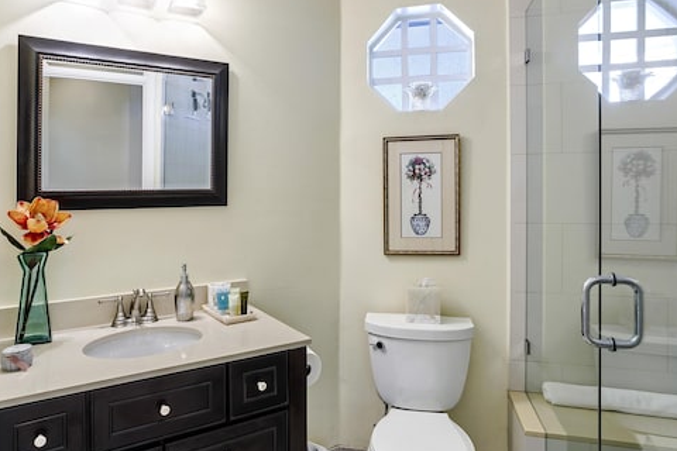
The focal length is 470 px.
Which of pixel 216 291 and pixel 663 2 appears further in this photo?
pixel 216 291

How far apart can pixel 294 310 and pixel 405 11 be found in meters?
1.55

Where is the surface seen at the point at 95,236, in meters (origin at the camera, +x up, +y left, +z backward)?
(-0.04, 0.90, -1.71)

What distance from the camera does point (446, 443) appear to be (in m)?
1.86

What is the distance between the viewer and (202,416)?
1.45 metres

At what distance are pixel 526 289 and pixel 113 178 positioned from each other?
184 centimetres

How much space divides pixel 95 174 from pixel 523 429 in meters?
1.94

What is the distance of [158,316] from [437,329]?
116 cm

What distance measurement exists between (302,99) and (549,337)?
1.50 meters

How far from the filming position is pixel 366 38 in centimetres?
230

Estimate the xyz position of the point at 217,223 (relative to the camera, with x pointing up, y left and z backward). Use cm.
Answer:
(1, 52, -200)

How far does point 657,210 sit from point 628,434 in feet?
2.33

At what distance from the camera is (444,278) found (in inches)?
91.4

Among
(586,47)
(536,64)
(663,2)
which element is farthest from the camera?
(536,64)

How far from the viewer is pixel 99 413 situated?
4.20 feet

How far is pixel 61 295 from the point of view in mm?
1652

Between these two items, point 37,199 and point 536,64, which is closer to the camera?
point 37,199

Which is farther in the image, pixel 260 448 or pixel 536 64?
pixel 536 64

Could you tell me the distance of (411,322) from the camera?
2188mm

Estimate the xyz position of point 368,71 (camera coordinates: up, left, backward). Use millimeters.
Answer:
(769, -147, -2325)

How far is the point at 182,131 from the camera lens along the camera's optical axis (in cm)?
187

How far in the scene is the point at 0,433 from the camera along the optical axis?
1152mm

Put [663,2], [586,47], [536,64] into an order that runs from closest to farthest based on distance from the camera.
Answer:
[663,2] → [586,47] → [536,64]
